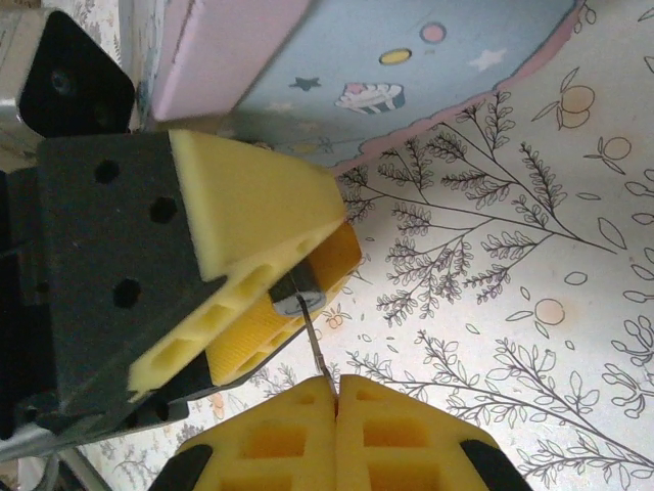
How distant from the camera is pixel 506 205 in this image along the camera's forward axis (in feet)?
0.47

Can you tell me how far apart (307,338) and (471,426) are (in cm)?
14.5

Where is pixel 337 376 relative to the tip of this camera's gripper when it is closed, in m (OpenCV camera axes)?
(0.003, 0.028, 0.100)

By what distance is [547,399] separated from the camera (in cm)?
13.3

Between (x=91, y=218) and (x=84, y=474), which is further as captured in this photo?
(x=84, y=474)

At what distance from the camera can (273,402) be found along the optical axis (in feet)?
0.25

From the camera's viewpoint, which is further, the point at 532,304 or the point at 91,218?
the point at 532,304

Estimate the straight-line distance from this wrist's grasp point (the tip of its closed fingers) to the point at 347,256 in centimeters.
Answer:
5.1

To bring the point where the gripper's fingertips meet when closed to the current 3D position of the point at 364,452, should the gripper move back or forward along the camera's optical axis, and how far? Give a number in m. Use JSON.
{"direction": "back", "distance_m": 0.032}

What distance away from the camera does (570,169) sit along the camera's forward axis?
129mm

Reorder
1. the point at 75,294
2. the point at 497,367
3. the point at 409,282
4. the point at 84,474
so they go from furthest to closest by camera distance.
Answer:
the point at 84,474, the point at 409,282, the point at 497,367, the point at 75,294

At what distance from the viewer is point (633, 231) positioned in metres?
0.12

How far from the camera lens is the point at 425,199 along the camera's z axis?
0.16 metres

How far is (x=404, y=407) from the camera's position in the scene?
0.241 ft

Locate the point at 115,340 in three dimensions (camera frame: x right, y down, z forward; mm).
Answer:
(-34, 15, 64)

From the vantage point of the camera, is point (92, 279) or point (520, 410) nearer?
point (92, 279)

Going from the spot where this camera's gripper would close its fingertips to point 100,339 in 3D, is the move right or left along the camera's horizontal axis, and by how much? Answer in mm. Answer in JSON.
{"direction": "left", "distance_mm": 38}

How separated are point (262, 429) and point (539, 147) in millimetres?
124

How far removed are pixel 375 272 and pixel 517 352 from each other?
6.6 cm

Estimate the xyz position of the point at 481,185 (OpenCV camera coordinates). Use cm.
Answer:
(5.6, -2.2, 14.8)

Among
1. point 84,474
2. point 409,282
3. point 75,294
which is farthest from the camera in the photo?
point 84,474

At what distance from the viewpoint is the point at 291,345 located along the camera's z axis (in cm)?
21.5

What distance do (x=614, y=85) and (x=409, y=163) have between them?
73 mm

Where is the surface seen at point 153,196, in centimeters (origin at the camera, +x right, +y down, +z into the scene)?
(-3.1, -0.8, 7.0)

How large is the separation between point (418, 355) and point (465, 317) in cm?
2.7

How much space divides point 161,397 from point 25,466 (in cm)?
69.3

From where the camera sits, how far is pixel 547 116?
13.3 cm
